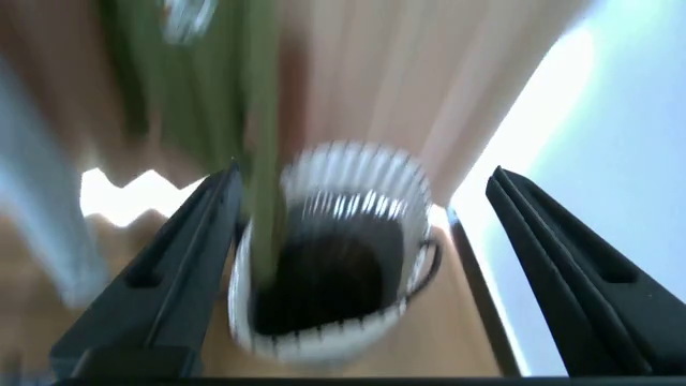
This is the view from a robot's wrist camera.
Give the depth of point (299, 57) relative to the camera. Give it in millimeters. roughly 807 mm
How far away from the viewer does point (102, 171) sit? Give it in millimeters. roughly 902 mm
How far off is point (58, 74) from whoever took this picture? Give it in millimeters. roughly 697 mm
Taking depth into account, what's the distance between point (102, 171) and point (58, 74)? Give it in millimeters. roughly 279 mm
